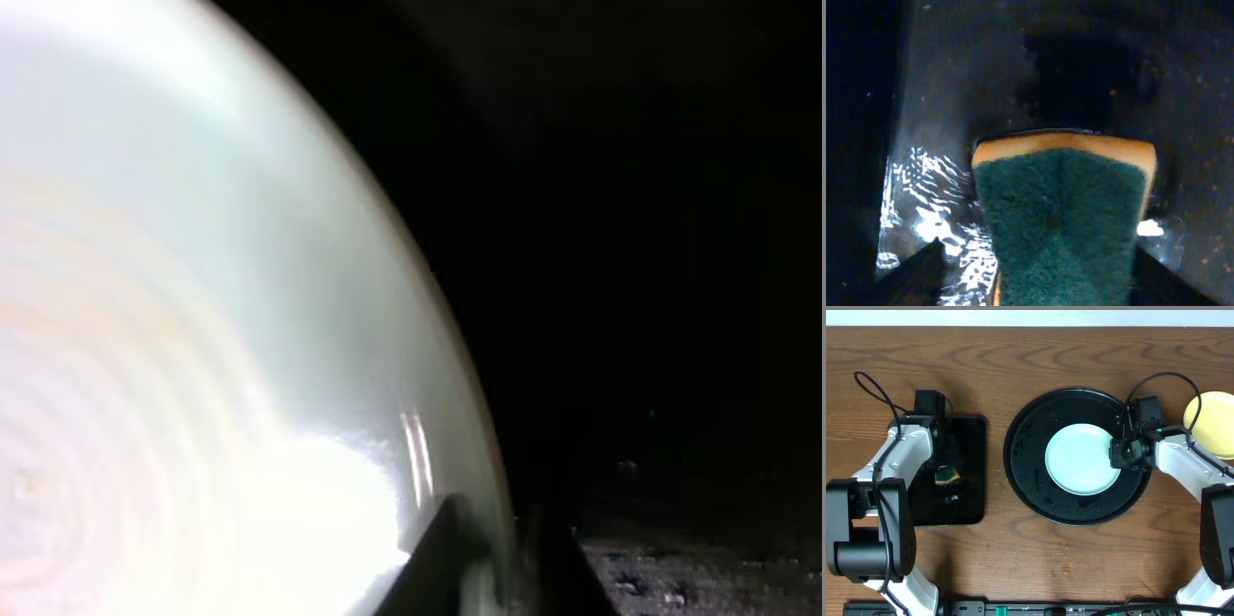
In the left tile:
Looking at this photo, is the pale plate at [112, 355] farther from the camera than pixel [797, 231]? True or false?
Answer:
true
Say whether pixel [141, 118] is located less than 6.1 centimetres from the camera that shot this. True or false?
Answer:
false
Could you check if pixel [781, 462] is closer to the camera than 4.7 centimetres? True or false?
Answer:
false
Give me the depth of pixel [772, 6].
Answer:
7.9 centimetres
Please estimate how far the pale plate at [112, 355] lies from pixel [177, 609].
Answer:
4.6 centimetres
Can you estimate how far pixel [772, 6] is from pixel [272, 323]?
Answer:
8.3 centimetres
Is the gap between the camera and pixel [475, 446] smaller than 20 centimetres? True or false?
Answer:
true
